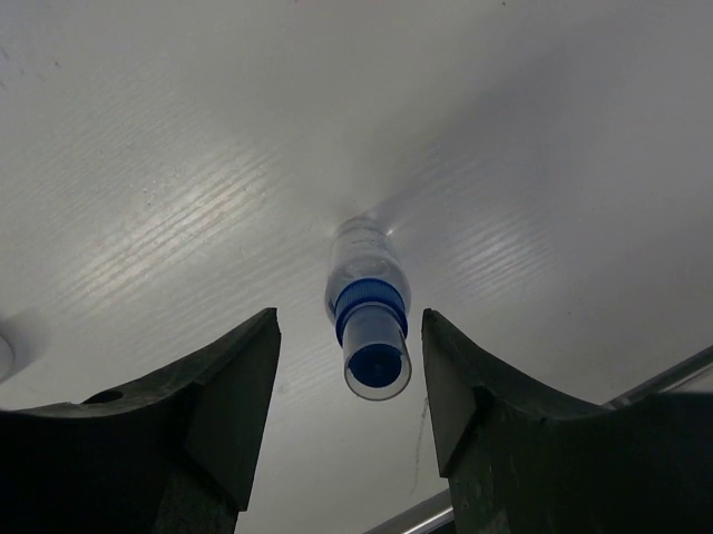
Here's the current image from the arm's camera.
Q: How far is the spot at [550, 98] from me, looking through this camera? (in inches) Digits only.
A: 8.4
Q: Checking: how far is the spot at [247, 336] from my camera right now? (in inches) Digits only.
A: 4.4
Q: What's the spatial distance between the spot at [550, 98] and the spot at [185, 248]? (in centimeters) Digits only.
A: 19.9
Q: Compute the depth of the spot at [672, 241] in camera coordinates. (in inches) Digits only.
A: 9.3
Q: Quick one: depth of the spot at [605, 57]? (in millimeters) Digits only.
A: 209
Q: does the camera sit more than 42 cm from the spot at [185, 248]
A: No
